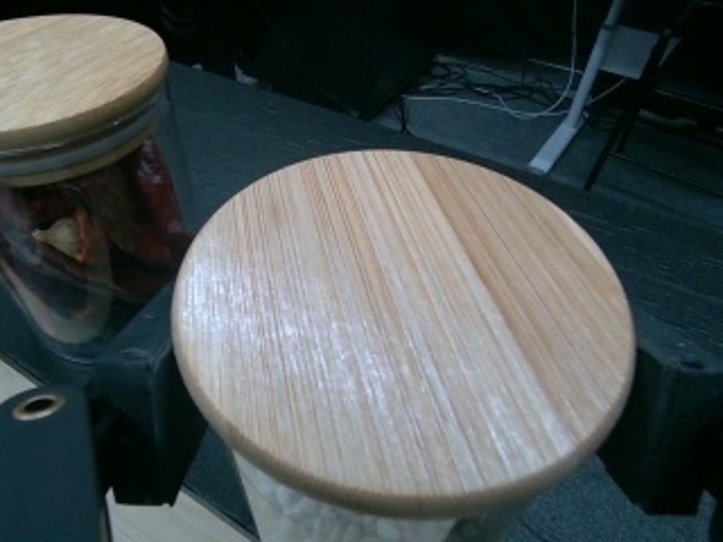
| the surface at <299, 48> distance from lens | 168cm |
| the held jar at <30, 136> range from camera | 10cm |
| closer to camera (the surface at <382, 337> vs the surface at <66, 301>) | The surface at <382, 337> |
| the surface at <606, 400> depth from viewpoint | 6cm |
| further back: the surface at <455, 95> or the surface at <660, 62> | The surface at <455, 95> |
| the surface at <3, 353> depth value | 16cm |
